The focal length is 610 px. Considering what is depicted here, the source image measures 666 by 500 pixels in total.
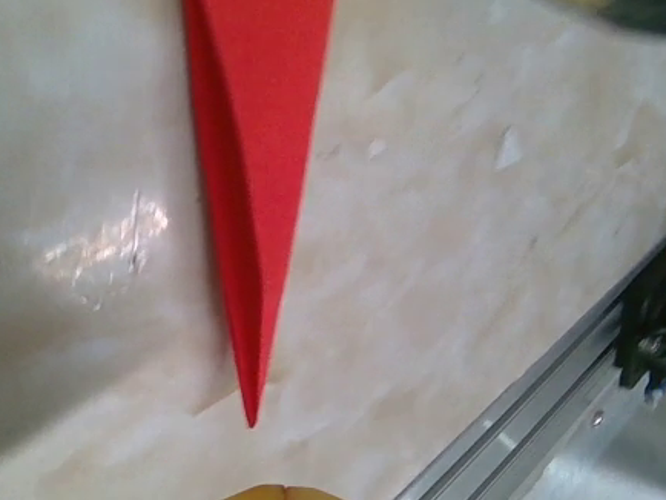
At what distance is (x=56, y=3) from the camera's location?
0.085 meters

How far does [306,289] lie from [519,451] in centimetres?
18.2

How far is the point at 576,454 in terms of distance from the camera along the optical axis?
33.9cm

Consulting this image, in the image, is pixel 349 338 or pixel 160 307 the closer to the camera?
pixel 160 307

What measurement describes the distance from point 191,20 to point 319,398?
9.5 cm

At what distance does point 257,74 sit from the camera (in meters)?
0.109

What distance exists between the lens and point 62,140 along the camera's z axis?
0.295ft

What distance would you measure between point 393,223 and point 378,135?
24 mm

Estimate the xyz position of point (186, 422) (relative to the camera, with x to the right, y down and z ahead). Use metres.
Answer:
(-0.031, 0.036, 0.122)

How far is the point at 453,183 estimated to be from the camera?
6.86 inches

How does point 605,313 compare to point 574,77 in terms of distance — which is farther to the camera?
point 605,313

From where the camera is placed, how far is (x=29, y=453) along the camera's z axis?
98mm

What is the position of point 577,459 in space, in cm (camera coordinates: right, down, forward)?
(13.7, 11.8, 34.1)

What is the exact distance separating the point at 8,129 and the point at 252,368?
6.2 centimetres

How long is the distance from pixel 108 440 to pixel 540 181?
16.5 cm

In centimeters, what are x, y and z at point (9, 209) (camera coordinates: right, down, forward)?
(-4.8, -0.6, 8.6)

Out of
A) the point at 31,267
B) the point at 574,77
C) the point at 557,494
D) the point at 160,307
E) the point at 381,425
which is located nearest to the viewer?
the point at 31,267

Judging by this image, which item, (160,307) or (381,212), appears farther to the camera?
(381,212)

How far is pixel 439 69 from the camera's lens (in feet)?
0.510

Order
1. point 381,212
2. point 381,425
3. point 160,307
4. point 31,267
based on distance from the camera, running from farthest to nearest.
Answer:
point 381,425 → point 381,212 → point 160,307 → point 31,267

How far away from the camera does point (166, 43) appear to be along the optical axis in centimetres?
9.9

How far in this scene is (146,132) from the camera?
0.329 ft

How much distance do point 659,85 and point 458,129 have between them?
0.152 m
